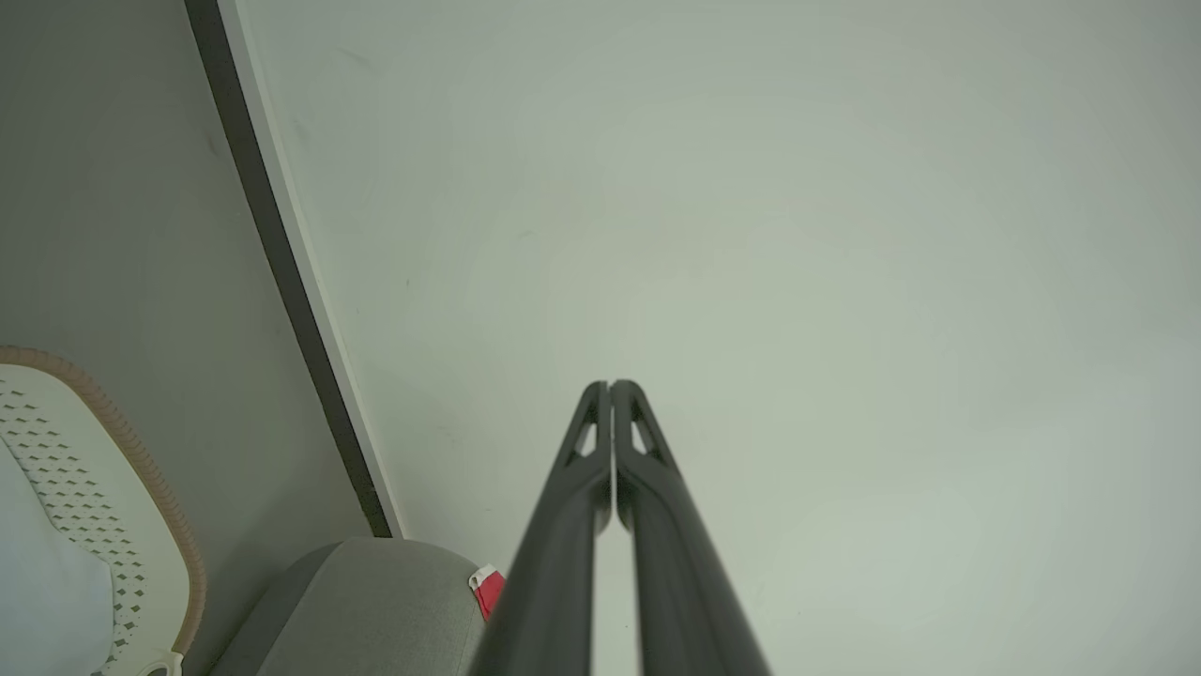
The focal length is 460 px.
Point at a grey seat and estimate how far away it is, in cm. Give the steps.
Position in the image: (369, 611)
Edge pixels: (255, 606), (478, 606)
Size in pixels = 478 − 255 = 223 px
True size ≈ 29.5 cm
Distance = focal length × true size ÷ size in pixels = 460 × 29.5 ÷ 223 = 60.9 cm
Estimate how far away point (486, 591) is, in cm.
64.1
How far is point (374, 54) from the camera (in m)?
0.518
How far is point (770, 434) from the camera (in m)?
0.791
